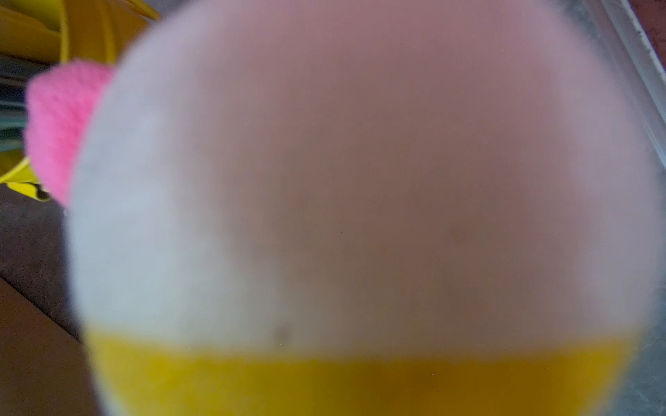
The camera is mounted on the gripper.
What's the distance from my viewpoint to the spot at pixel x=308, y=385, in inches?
1.3 in
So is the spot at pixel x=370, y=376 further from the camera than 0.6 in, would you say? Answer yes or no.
yes
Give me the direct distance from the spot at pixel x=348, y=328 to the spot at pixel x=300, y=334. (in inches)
0.3 in
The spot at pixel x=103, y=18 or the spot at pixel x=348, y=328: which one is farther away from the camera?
the spot at pixel x=103, y=18
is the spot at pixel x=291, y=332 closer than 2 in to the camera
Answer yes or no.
yes
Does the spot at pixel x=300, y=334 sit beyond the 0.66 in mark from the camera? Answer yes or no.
yes
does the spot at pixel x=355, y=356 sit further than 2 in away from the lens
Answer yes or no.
no
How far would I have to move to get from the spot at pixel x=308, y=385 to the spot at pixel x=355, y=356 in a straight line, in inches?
0.3 in
